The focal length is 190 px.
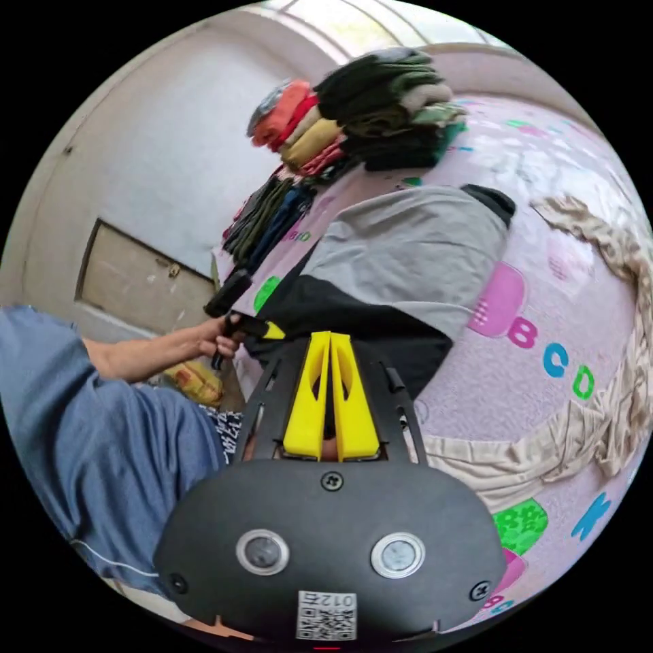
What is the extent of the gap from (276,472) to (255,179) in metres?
2.738

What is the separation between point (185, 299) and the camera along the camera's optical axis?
2.010m

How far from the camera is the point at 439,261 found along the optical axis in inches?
9.86

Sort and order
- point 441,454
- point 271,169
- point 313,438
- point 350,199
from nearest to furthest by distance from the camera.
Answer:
1. point 313,438
2. point 441,454
3. point 350,199
4. point 271,169

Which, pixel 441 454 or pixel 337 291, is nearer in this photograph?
pixel 441 454

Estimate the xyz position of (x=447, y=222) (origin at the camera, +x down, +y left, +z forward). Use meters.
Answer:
(-0.179, -0.196, 0.244)

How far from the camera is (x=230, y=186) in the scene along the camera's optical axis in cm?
170.0

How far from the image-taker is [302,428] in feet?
0.209

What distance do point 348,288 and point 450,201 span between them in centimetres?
24.5

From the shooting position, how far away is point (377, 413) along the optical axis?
0.069 m

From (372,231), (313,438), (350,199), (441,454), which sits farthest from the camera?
(350,199)

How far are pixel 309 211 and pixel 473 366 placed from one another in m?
0.868

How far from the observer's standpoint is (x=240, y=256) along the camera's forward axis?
0.766 metres

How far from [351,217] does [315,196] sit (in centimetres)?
62.8

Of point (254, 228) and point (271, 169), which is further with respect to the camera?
point (271, 169)

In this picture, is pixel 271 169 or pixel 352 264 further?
pixel 271 169

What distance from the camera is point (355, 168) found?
28.11 inches

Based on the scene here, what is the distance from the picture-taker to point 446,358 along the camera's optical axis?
10.73 inches

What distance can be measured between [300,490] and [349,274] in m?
0.335

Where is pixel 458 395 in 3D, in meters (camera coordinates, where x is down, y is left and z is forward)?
(0.096, -0.199, 0.241)

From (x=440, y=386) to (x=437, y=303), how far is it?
12.8cm

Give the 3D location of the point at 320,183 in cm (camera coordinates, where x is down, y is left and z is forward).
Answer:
(-77.1, 3.8, 80.8)

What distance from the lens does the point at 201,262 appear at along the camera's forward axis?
2.050 meters
